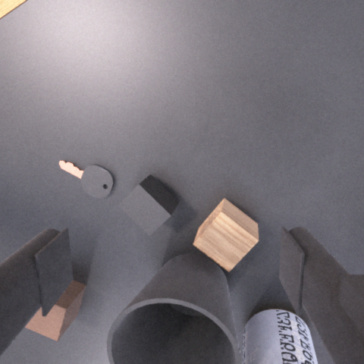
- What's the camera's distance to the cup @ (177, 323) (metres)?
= 0.264
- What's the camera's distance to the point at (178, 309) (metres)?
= 0.273
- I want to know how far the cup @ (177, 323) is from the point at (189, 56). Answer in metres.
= 0.204
